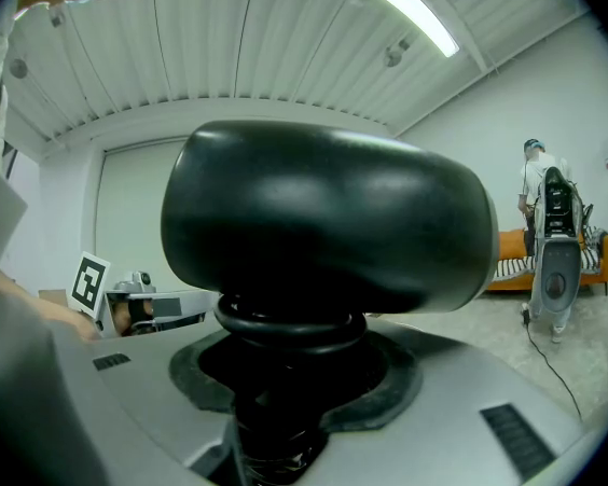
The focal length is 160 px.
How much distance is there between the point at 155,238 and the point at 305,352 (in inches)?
77.32

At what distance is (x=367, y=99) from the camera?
181.8 centimetres

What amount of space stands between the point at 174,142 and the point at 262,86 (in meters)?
1.276

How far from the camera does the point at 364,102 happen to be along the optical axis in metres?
1.884

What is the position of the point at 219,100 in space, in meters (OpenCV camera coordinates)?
(-0.993, -1.675, 1.375)

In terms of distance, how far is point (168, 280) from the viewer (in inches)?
52.01

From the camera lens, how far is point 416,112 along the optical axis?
1.964m

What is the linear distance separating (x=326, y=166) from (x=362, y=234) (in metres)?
0.023

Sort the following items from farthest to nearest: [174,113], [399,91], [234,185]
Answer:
1. [399,91]
2. [174,113]
3. [234,185]

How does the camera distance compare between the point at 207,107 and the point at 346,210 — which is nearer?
the point at 346,210

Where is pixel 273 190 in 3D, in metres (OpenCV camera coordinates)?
(-0.009, -0.015, 0.045)

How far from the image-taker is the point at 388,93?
66.17 inches

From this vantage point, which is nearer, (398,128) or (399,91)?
(399,91)

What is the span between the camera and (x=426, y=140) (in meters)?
2.097

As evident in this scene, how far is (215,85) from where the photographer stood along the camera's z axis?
3.870ft

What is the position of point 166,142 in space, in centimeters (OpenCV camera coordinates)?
(-167.4, -119.9, 138.8)

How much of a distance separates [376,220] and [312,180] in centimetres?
2.2

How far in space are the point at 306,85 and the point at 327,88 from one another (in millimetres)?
288

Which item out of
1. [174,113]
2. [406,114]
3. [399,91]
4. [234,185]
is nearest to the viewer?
[234,185]

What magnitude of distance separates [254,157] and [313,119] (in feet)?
8.266

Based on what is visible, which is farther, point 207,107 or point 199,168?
point 207,107

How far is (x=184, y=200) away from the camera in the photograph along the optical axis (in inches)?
1.75

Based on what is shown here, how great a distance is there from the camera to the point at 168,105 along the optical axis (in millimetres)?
1124
